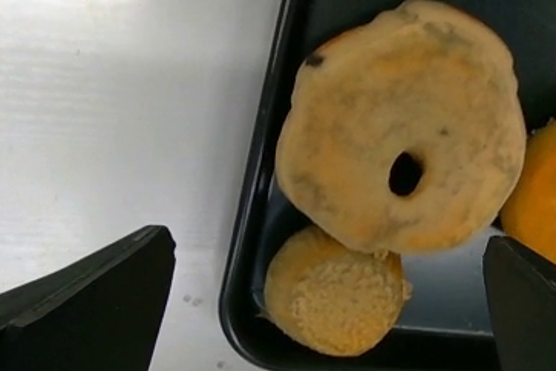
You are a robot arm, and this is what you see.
Between the bagel at pixel (403, 172) and the small roll at pixel (333, 290), which one has the shorter length in reality?
small roll
Tell me whether the bagel at pixel (403, 172) needs to go down or up in the image to reach the small roll at pixel (333, 290).
down
